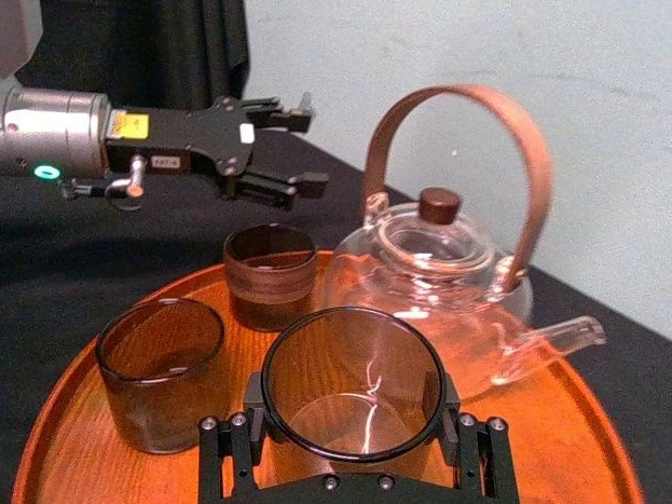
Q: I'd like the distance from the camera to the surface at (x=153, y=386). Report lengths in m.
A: 0.205 m.
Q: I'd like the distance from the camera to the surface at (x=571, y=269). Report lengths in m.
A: 0.439 m.
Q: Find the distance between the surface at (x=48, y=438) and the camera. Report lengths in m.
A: 0.232 m.
